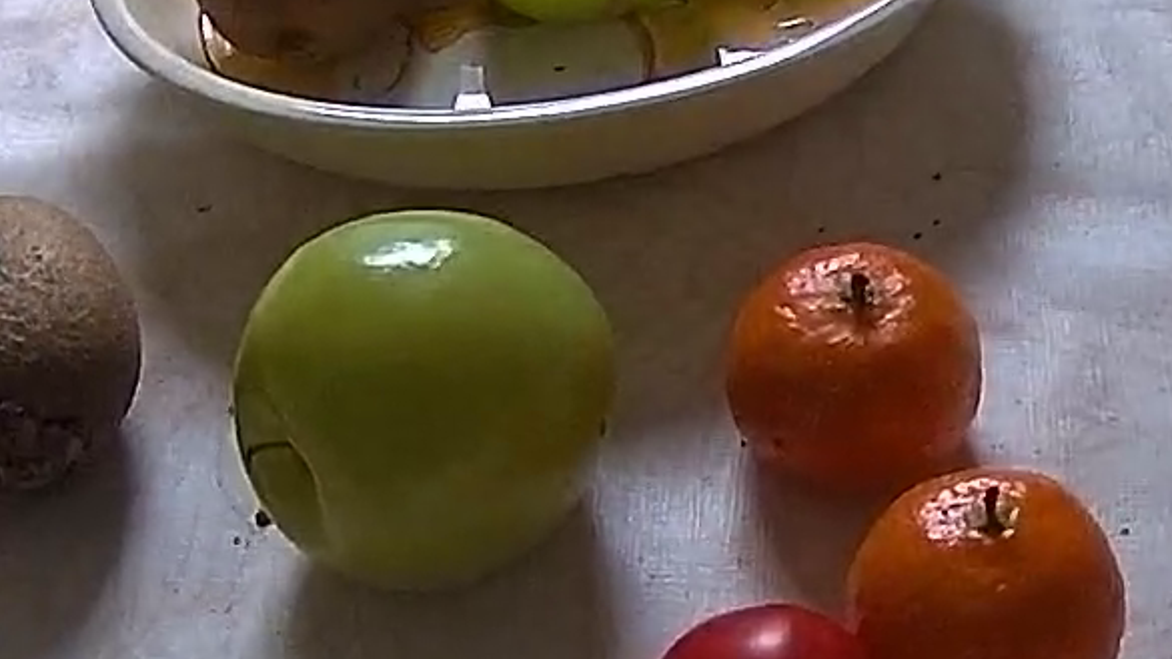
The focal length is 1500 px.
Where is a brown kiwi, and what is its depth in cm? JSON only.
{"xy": [3, 331], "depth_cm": 21.1}
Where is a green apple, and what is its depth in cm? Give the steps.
Position in the image: (425, 359)
Endpoints: (353, 575), (483, 217)
Span in the image = √((483 - 353)² + (575 - 217)²) = 381 px
True span ≈ 5.3 cm
Distance = focal length · true span / span in the image = 1500 · 5.3 / 381 = 20.9 cm
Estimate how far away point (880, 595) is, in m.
0.194
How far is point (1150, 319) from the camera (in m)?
0.256
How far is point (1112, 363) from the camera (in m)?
0.249
